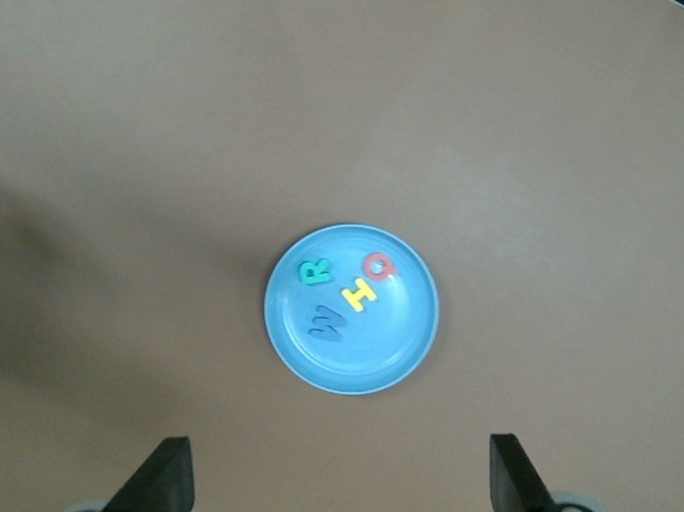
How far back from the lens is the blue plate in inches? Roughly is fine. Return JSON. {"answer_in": 23}
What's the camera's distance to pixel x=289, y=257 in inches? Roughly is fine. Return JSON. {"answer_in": 23}
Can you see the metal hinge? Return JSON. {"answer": false}
